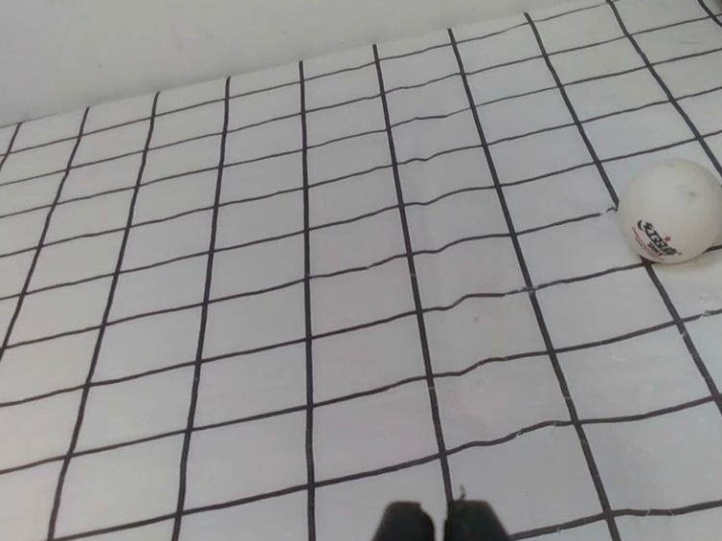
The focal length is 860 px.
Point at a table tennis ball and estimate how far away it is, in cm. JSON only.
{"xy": [671, 203], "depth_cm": 31.9}
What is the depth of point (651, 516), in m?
0.261
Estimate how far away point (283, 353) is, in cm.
34.7
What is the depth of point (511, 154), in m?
0.422
